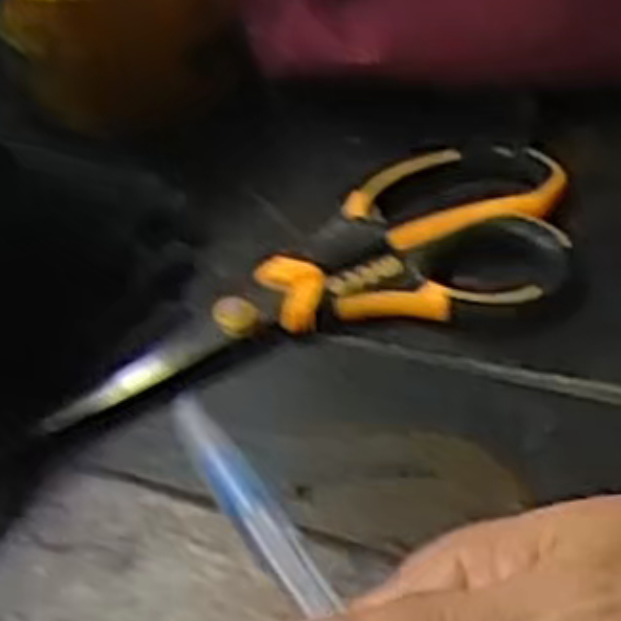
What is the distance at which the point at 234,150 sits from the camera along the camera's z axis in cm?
51.3

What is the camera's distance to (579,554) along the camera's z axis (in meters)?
0.236

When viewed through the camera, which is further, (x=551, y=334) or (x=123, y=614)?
(x=551, y=334)

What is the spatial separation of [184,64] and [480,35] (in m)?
0.106

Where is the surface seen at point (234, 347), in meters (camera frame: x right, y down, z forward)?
(-0.023, 0.012, 0.427)

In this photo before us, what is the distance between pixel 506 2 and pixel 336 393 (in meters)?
0.146

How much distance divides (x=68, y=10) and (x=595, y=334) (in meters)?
0.212

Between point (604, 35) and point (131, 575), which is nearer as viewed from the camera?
point (131, 575)

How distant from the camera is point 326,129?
19.95 inches

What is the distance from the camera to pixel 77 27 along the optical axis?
0.481 metres

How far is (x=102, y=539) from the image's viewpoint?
362 mm

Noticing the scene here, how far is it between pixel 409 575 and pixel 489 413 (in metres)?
0.158

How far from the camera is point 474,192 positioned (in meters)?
0.481

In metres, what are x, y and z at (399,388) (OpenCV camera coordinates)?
(0.027, 0.024, 0.420)

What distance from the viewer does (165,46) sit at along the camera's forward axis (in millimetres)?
488

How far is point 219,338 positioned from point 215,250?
0.053m

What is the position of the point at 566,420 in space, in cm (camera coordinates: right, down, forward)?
(7.5, 3.3, 40.0)

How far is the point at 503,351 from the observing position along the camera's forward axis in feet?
1.381

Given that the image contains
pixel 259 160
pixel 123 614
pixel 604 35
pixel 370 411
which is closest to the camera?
pixel 123 614

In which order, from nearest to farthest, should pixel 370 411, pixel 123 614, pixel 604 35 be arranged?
pixel 123 614
pixel 370 411
pixel 604 35

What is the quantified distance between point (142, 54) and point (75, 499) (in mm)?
183

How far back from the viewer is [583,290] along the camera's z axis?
0.429 metres

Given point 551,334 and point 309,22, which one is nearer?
point 551,334
